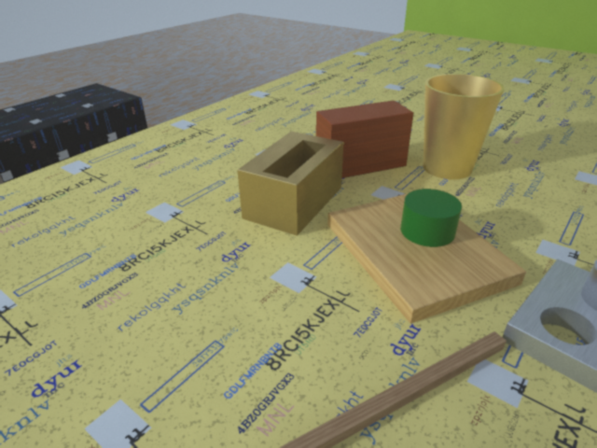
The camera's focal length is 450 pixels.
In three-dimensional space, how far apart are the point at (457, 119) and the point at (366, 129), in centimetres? about 10 cm
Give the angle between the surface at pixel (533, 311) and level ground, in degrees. about 0°
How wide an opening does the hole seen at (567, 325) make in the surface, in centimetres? about 4 cm
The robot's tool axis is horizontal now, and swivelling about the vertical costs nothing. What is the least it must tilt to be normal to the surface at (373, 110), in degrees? about 90°
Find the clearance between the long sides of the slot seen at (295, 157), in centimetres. about 3 cm
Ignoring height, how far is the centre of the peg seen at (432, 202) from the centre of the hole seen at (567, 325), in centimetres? about 14 cm
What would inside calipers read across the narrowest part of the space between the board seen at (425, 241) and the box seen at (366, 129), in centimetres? about 8 cm
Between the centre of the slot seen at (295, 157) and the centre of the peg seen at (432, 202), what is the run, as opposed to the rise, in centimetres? about 14 cm
